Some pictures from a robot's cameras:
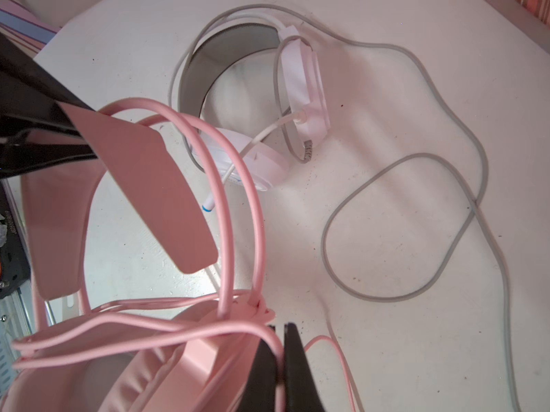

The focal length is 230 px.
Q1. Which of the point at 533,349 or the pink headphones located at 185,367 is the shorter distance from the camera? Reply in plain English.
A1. The pink headphones located at 185,367.

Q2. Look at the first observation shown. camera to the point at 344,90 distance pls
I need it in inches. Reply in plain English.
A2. Depth: 11.4 in.

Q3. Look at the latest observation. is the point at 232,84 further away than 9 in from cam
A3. yep

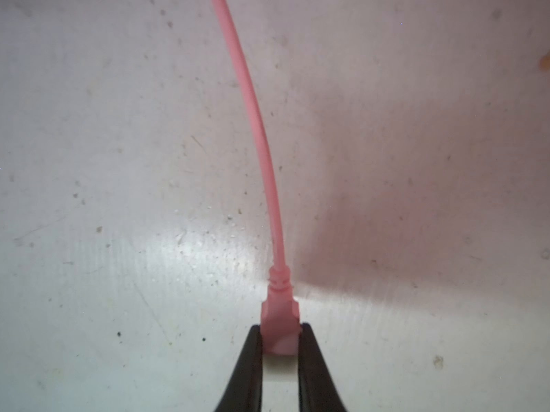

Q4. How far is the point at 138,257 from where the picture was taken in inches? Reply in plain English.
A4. Depth: 5.1 in.

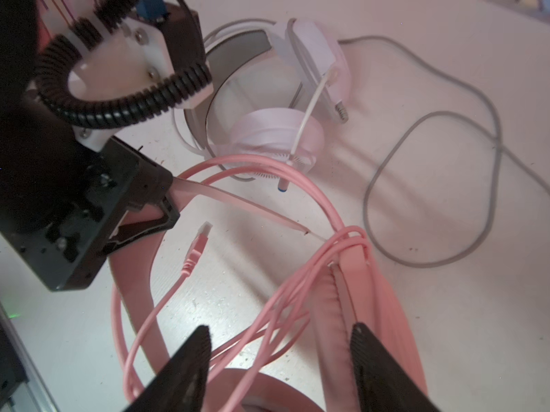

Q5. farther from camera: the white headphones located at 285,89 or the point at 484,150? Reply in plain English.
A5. The white headphones located at 285,89 is deeper.

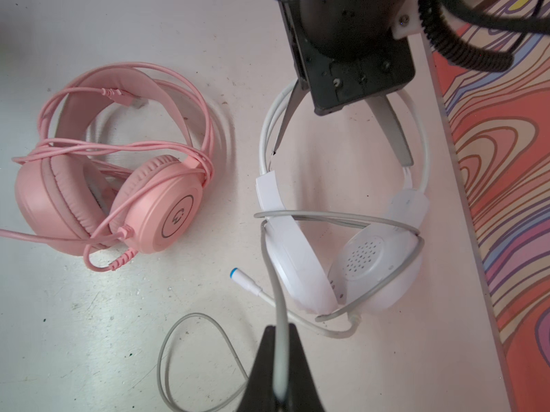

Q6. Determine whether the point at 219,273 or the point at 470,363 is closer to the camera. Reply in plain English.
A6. The point at 219,273, I think.

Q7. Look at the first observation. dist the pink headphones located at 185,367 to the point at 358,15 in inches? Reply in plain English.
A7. Roughly 15.2 in.

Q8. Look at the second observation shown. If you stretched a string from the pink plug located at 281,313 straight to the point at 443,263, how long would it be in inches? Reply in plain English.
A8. approx 3.3 in

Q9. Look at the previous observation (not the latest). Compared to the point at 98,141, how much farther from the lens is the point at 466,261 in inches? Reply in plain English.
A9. 4.7 in, approximately.

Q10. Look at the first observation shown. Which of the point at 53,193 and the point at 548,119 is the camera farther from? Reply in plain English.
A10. Probably the point at 548,119.

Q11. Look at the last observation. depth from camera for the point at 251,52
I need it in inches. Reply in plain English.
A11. Roughly 14.8 in from the viewpoint.

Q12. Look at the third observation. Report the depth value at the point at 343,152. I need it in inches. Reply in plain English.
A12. 11.1 in from the camera.

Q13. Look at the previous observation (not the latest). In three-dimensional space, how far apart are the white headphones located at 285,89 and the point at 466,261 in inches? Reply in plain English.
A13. ~11.3 in

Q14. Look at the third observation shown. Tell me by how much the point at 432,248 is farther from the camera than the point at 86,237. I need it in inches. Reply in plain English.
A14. by 5.2 in

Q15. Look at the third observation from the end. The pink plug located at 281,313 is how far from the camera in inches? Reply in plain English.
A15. Maybe 3.4 in.

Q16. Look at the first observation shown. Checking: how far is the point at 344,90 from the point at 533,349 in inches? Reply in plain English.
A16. It comes to 12.4 in.

